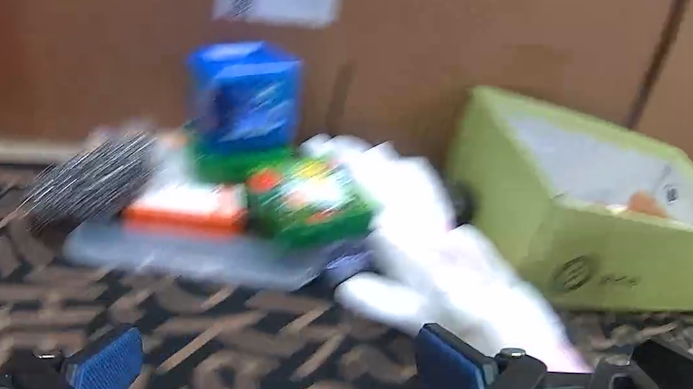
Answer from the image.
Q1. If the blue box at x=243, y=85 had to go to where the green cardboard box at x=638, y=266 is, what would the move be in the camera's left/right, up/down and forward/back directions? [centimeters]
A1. right 27 centimeters, down 11 centimeters and forward 0 centimeters

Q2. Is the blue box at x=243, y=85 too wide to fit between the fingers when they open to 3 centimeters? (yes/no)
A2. yes

